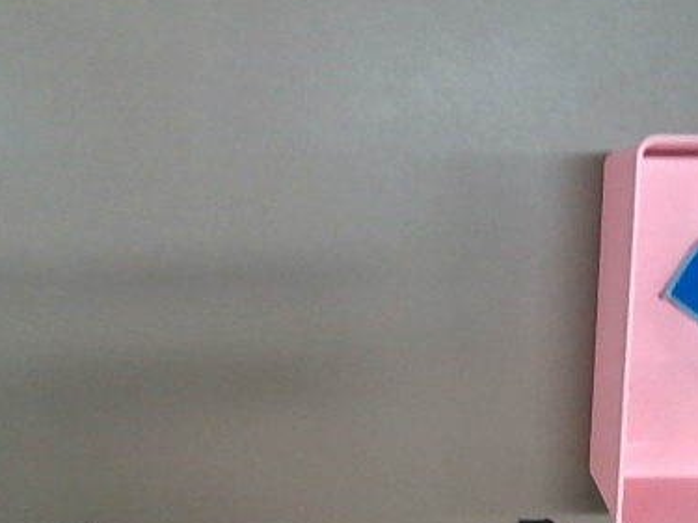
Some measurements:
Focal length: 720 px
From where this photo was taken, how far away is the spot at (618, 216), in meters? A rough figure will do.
0.58 metres
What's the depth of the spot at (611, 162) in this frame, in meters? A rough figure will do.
0.60 metres
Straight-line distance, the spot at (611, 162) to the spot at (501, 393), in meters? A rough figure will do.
0.23 metres
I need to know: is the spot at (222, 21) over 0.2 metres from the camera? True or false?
true
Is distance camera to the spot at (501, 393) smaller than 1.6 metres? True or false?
true
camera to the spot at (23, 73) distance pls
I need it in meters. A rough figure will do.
0.63 metres
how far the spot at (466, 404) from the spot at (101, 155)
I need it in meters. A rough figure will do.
0.40 metres
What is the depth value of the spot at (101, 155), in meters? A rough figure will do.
0.64 metres
